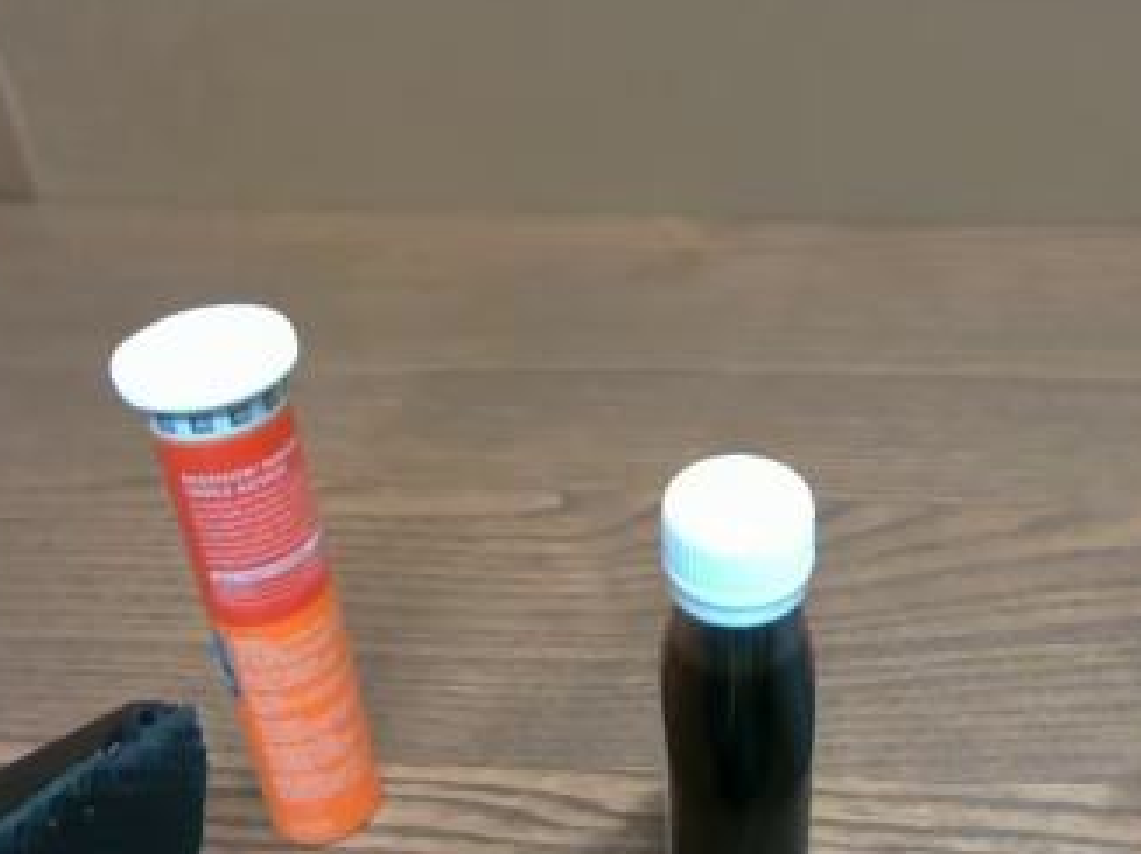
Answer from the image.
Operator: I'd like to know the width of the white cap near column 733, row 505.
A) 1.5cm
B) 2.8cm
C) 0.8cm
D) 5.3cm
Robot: B) 2.8cm
